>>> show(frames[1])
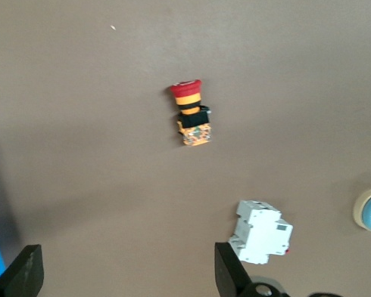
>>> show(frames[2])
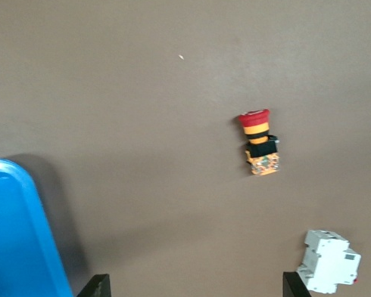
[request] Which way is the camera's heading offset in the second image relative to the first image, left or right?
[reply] left
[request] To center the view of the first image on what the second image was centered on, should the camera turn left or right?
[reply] left
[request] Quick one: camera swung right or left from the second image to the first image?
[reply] right
